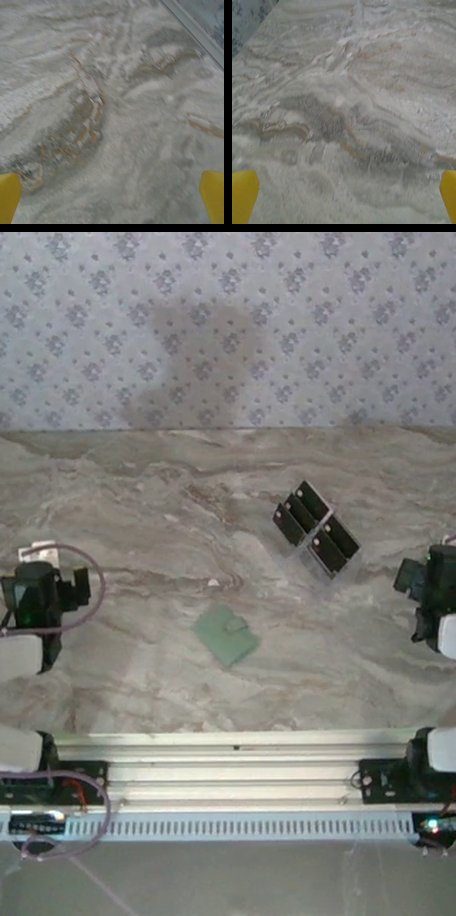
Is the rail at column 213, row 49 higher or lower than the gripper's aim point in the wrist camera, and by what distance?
up by 0.046 m
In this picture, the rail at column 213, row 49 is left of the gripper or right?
right
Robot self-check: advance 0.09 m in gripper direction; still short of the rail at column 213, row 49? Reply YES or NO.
YES
